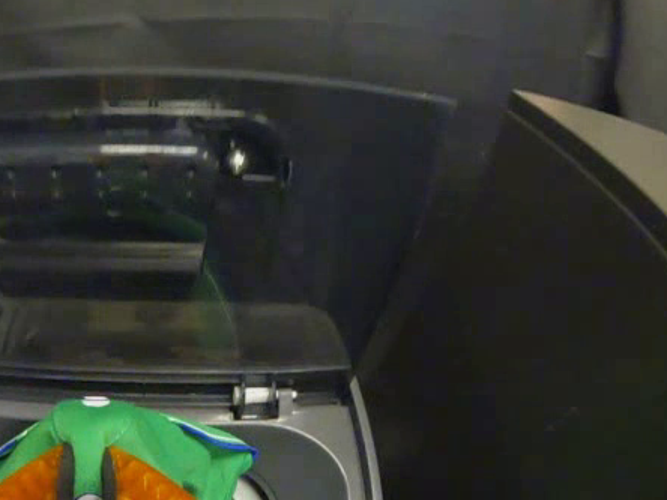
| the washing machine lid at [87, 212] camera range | 198 mm |
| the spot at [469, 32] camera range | 766 mm |
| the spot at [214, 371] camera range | 277 mm |
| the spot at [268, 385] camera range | 293 mm |
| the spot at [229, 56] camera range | 647 mm |
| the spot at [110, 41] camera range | 551 mm |
